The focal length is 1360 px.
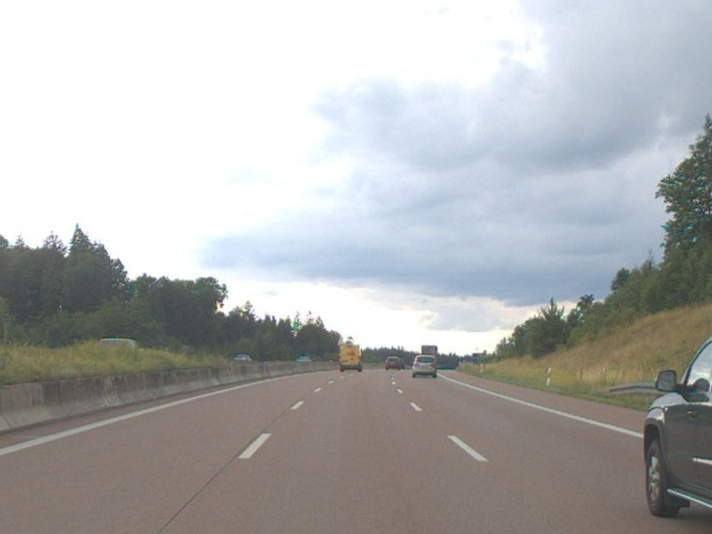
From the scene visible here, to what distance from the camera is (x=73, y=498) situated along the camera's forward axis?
1403cm

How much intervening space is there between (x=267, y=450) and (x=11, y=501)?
7.65 metres

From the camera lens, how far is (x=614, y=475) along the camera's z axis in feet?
57.2

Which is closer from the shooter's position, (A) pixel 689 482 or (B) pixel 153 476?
(A) pixel 689 482

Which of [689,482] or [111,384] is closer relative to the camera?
[689,482]

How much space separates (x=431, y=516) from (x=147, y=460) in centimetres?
719

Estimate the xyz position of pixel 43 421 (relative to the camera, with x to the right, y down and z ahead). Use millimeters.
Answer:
(-6273, 2956, 27281)

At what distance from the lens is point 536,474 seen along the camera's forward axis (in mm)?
17484

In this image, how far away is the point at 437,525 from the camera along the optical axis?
1207 cm

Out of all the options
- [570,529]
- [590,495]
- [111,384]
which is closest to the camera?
[570,529]

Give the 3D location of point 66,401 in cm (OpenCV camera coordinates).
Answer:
(-648, 289, 3042)

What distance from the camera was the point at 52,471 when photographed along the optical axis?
1715 cm

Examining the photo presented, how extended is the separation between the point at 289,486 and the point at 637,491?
13.0 ft

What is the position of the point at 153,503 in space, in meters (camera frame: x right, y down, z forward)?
(-2.05, 2.27, 13.65)

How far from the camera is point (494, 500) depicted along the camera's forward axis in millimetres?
14203

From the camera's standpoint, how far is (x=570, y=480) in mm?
16722

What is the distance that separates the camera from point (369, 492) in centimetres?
1488

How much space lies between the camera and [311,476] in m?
16.8

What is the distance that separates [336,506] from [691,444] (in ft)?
11.6

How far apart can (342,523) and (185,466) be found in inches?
250

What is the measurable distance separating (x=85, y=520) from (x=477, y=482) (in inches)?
219

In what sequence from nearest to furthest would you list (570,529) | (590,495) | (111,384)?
(570,529), (590,495), (111,384)
